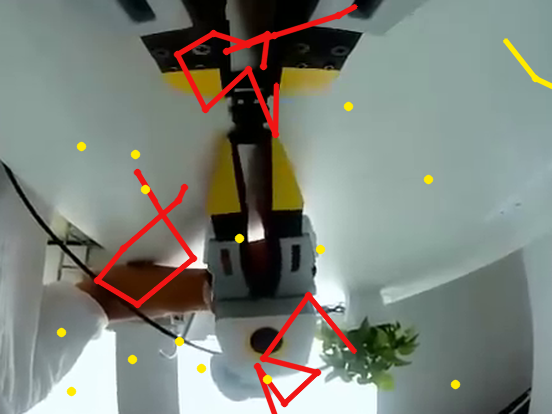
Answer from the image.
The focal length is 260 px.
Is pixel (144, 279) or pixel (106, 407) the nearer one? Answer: pixel (144, 279)
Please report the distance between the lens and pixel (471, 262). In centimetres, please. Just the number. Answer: 67.5
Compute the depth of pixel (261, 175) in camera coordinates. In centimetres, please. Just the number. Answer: 20.6
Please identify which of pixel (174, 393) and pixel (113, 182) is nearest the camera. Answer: pixel (113, 182)
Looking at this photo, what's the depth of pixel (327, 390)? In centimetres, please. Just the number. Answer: 178.7
